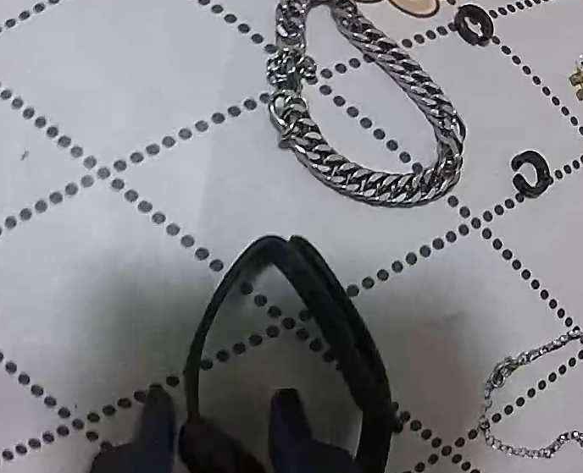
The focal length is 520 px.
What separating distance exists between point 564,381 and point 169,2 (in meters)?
0.171

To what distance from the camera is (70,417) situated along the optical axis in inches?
4.86

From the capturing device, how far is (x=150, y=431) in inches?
3.74

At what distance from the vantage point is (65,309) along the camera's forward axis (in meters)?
0.126

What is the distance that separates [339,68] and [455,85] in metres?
0.038

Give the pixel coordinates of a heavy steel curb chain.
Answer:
(362, 90)

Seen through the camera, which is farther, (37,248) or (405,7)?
(405,7)

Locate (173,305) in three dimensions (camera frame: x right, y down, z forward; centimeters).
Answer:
(-3.0, 1.8, 13.1)

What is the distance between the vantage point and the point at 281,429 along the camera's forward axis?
0.342 feet

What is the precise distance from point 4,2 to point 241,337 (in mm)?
122

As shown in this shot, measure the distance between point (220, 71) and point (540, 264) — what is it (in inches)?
4.45

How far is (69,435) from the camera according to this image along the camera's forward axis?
0.123 m

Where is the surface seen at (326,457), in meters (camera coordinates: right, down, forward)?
(0.008, 0.042, 0.093)

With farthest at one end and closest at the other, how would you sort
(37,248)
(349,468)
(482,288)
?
(482,288) → (37,248) → (349,468)

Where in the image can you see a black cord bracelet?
(282,345)

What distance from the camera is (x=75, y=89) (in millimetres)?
131

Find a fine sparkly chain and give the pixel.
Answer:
(564,396)

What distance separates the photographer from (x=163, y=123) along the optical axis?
13.5cm

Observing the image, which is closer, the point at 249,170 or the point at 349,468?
the point at 349,468

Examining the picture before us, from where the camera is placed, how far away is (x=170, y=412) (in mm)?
106
